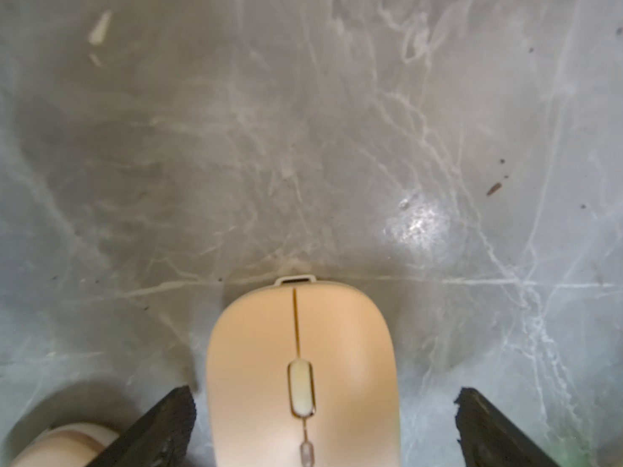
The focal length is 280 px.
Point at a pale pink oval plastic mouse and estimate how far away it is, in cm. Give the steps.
Position in the image: (334, 451)
Edge pixels: (206, 385), (397, 385)
Apparent size = 397 − 206 = 191 px
Real size ≈ 5.6 cm
Distance = focal length × real size ÷ apparent size = 280 × 5.6 ÷ 191 = 8.2 cm
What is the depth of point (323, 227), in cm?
9.0
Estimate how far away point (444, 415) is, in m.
0.115
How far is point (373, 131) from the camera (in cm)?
8.3
